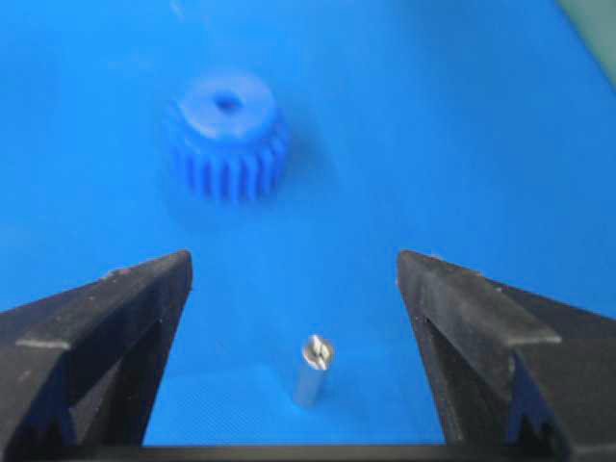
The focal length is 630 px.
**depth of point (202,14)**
42.4 cm

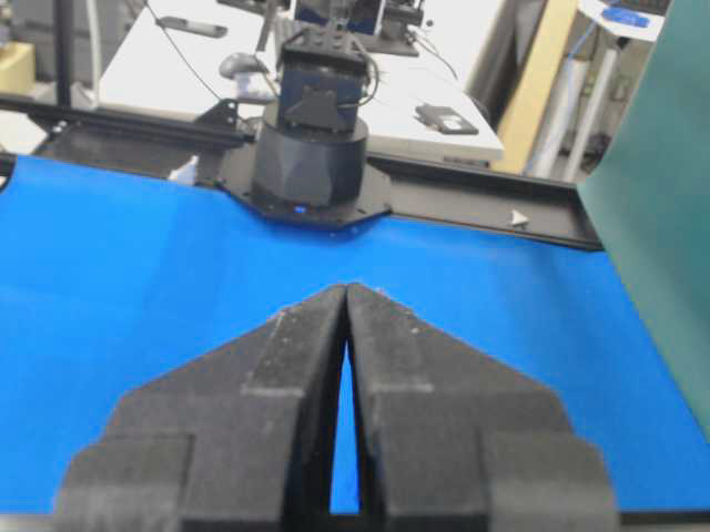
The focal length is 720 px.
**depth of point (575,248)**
85.4 cm

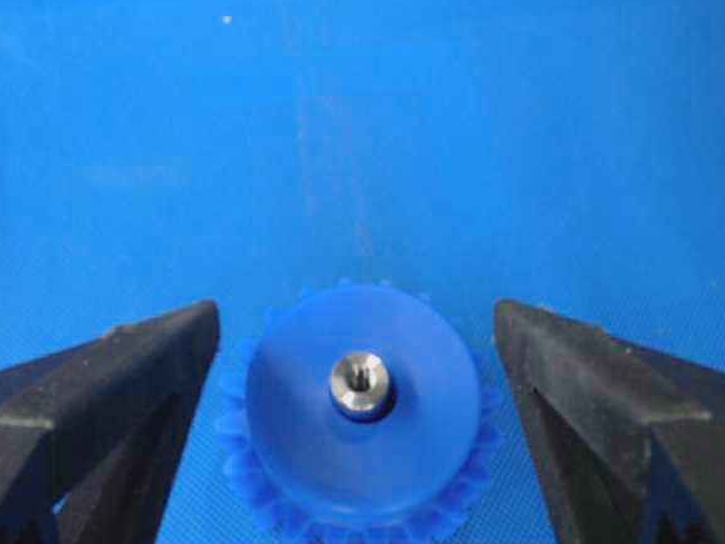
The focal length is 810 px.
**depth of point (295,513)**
16.7 cm

